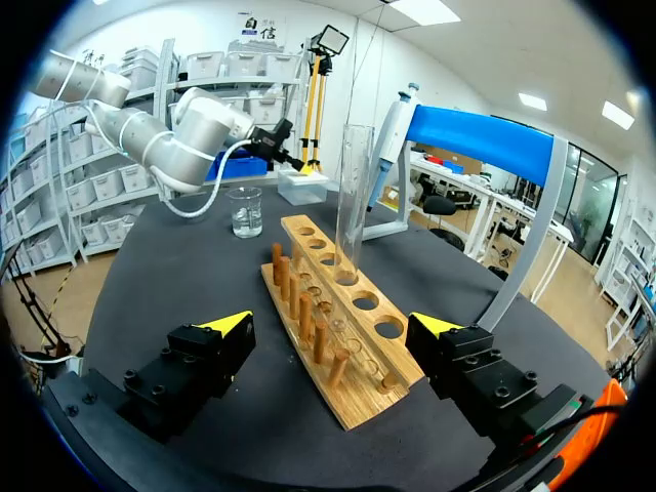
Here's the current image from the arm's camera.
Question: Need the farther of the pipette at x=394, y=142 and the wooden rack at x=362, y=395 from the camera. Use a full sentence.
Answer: Checking the pipette at x=394, y=142 against the wooden rack at x=362, y=395, the farther from the camera turns out to be the pipette.

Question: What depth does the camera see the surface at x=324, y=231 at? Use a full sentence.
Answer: The surface at x=324, y=231 sits 17.2 inches from the camera.

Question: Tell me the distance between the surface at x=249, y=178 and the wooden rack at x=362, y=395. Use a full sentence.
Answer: distance from the surface at x=249, y=178 to the wooden rack at x=362, y=395 is roughly 68.7 inches

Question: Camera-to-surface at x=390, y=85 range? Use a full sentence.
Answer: Relative to the camera, the surface at x=390, y=85 sits at a depth of 93.7 inches.

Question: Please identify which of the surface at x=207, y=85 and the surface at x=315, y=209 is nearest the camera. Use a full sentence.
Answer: Depth-wise, of the surface at x=207, y=85 and the surface at x=315, y=209, the nearer is the surface at x=315, y=209.

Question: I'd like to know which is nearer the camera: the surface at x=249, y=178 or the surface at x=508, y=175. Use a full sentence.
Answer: Between the surface at x=249, y=178 and the surface at x=508, y=175, the one more in the foreground is the surface at x=249, y=178.

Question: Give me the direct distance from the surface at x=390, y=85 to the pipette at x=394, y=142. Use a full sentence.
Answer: Going straight from the surface at x=390, y=85 to the pipette at x=394, y=142 covers 116.9 inches.

